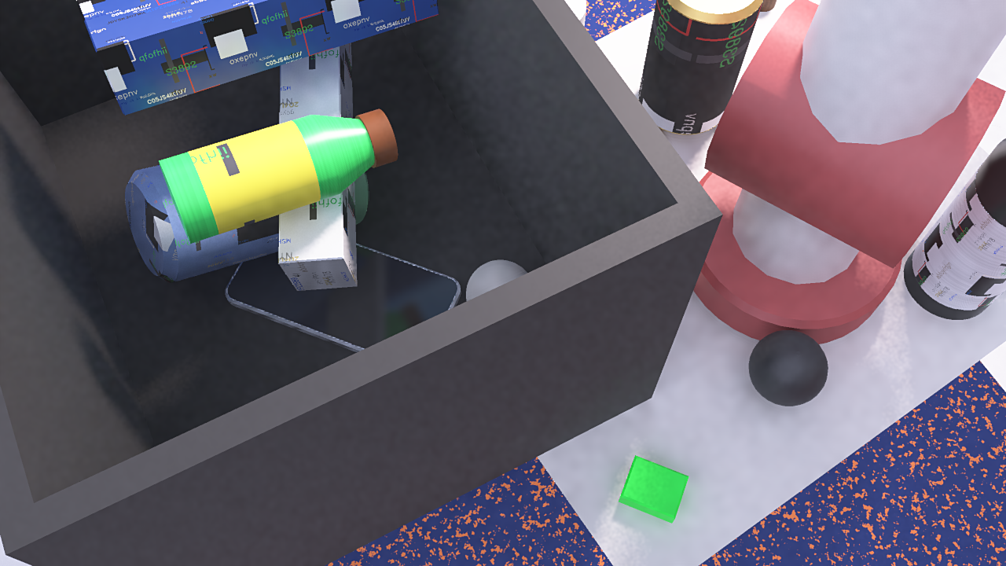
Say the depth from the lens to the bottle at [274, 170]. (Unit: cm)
47.3 cm

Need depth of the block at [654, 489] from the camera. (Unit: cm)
54.0 cm

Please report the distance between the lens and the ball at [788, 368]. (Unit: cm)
54.2 cm

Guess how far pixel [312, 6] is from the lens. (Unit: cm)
48.5 cm

